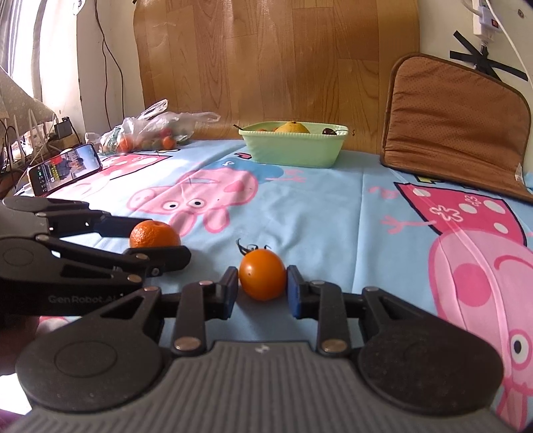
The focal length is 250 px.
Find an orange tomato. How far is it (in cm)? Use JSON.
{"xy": [262, 279], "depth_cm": 12.1}
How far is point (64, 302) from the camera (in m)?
0.073
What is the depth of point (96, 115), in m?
0.610
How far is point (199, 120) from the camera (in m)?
0.518
